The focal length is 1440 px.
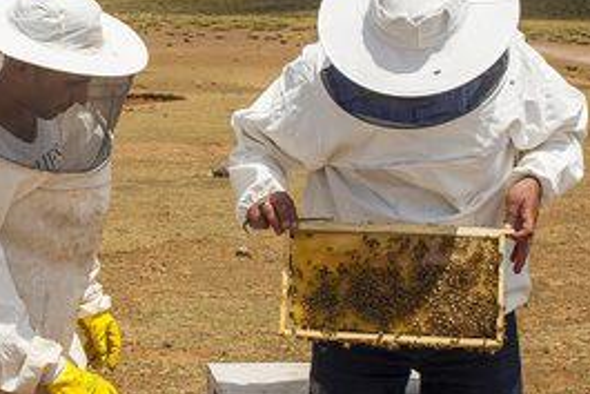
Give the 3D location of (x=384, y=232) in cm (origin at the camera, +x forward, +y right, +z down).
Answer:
(435, 27, 11)

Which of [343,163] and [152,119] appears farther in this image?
[152,119]

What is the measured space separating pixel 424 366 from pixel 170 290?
608 cm

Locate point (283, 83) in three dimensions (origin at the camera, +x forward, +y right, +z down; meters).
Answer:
(4.51, -0.04, -0.35)

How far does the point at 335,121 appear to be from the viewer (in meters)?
4.33

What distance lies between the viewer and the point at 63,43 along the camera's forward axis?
3732 mm

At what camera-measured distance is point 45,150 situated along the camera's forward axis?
3.86 meters

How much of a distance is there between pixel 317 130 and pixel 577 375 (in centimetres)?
478

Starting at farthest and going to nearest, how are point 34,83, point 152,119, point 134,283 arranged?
point 152,119, point 134,283, point 34,83

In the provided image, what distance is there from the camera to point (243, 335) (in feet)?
30.5

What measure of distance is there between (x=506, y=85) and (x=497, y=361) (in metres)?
0.87

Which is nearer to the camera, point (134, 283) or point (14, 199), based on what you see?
point (14, 199)

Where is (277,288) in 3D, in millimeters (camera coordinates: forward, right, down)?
(10748, -134, 683)

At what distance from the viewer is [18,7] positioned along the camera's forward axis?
3736mm

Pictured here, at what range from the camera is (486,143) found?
434cm

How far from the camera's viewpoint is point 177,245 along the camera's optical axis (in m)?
12.0

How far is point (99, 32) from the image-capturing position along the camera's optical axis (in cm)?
380

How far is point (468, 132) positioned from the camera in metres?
4.31

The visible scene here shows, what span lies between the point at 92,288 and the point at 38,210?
539 mm

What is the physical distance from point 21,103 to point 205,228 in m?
9.02

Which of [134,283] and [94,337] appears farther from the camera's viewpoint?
[134,283]

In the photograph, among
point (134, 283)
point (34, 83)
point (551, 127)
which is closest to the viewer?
point (34, 83)

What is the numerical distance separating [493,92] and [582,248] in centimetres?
838
